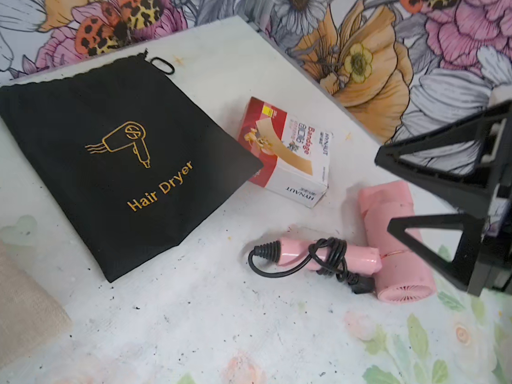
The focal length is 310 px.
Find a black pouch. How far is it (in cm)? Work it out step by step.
Pixel: (137, 164)
Opposite edges: (85, 72), (190, 231)
Apparent size = √((190 - 85)² + (231 - 72)²) = 191 px
Physical size ≈ 24.2 cm
Depth = focal length · physical size / apparent size = 310 · 24.2 / 191 = 39.3 cm
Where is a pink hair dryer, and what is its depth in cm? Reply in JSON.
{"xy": [404, 277], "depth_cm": 36.8}
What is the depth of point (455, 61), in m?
0.514
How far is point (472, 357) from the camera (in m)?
0.420
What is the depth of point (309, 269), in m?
0.391
